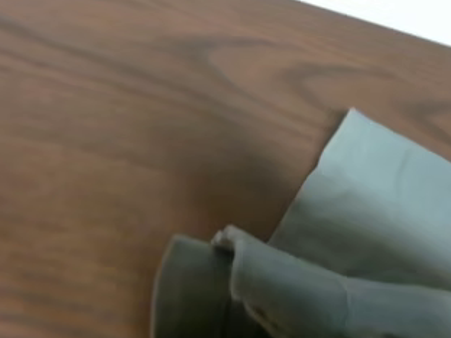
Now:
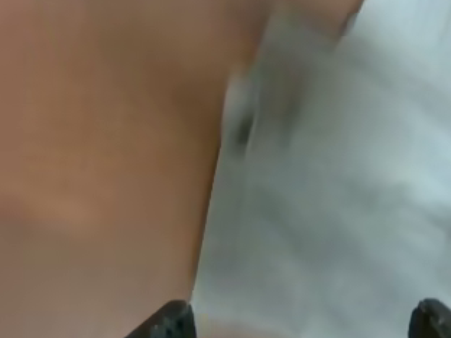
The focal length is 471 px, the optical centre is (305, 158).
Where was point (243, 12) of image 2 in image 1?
[212, 166]
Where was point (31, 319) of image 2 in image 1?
out of view
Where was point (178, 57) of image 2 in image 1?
[146, 209]
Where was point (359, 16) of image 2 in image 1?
[321, 170]
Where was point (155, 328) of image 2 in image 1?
on the gripper
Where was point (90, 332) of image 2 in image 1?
out of view
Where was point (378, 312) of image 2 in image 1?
out of view
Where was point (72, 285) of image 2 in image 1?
out of view
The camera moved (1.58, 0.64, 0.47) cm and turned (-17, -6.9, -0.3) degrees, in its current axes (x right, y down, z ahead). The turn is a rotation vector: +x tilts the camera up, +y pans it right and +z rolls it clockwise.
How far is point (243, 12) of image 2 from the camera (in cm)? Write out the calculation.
In image 1: (212, 166)
Lens distortion: small
Without the rotation = (212, 166) rotated by (17, 6.9, 0.3) degrees = (268, 23)
Disparity in x = 268 - 243 = 25 px
Pixels from centre = 268 - 305 = -37 px
Depth = (focal length · move right - pixels from centre · move ahead) / disparity = (471 · 1.58 - (-37) · 0.47) / 25 = (744.18 - (-17.39)) / 25 = 761.57 / 25 = 30.5 cm
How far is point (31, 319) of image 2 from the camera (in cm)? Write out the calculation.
In image 1: out of view, so can't triangulate
Depth ≈ 23.3 cm
